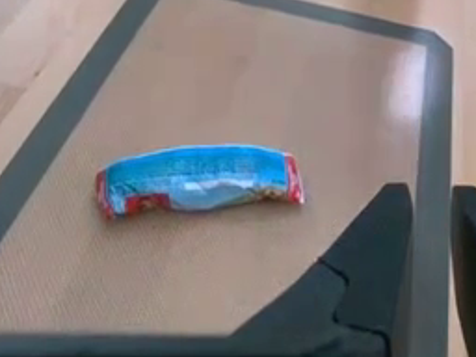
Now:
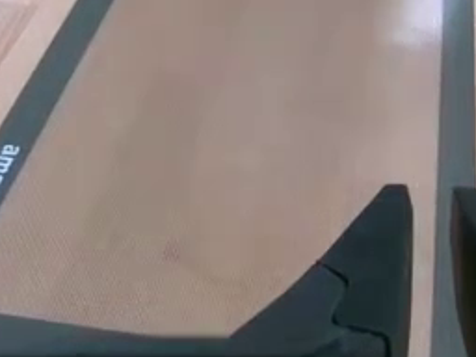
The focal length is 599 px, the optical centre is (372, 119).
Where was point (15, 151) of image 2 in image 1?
out of view
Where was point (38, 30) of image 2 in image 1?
[25, 110]
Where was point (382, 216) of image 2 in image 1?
on the gripper
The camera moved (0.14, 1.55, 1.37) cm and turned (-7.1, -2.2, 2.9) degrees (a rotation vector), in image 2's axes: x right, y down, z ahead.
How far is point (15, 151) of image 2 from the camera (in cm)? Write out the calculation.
In image 1: out of view, so can't triangulate
Estimated depth ≈ 35.0 cm
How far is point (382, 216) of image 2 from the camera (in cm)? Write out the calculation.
In image 1: it moves with the camera, so can't triangulate
Estimated depth ≈ 8.9 cm
